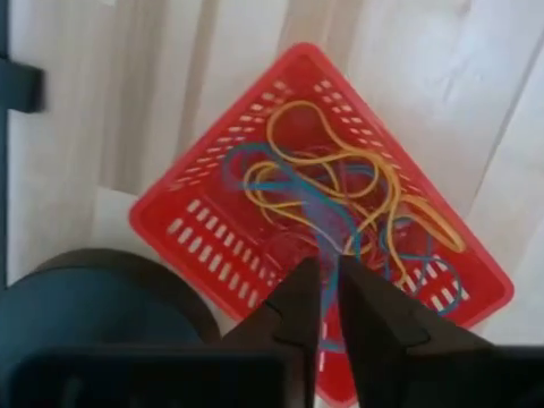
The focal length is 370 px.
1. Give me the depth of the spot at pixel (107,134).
It's about 22.0cm away.
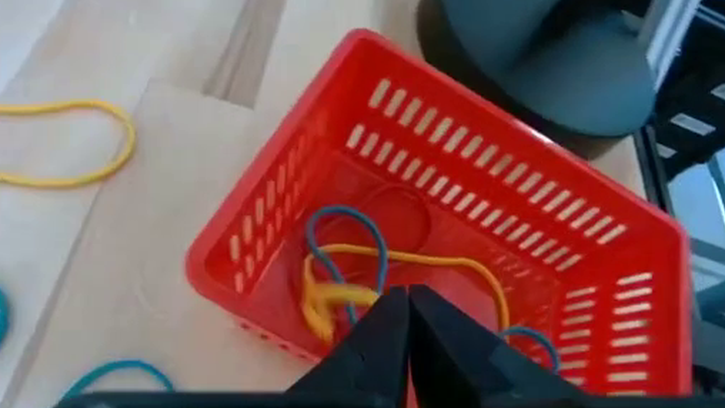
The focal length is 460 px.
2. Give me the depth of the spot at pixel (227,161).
It's about 19.3cm away.
